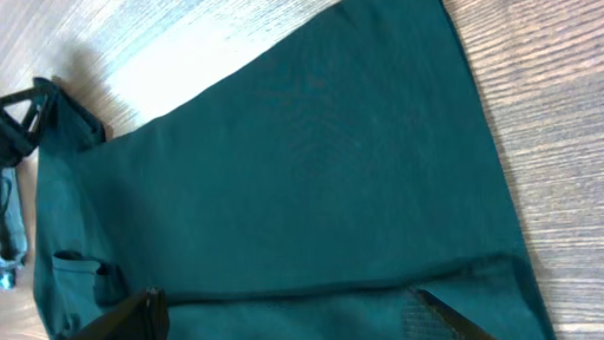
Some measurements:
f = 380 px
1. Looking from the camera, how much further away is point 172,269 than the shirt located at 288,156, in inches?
approx. 3.6 in
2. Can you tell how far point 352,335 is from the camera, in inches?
approx. 10.8 in
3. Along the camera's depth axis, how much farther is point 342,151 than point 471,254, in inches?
approx. 1.4 in
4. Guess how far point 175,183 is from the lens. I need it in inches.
approx. 13.9 in
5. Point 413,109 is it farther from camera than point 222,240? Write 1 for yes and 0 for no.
0
